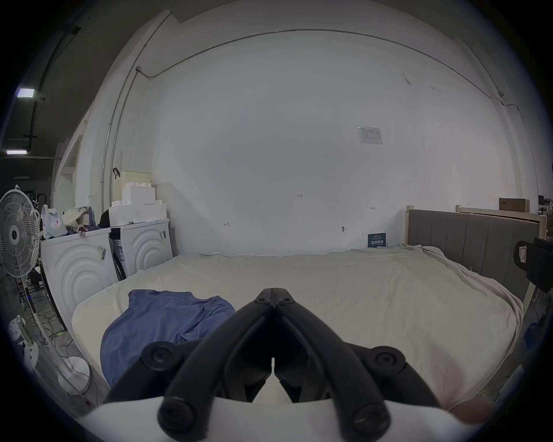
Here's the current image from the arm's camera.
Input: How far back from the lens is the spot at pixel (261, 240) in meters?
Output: around 1.4 metres
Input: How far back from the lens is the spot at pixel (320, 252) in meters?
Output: around 1.3 metres
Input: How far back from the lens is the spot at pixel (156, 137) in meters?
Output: around 1.4 metres
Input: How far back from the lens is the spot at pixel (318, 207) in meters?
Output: around 1.3 metres
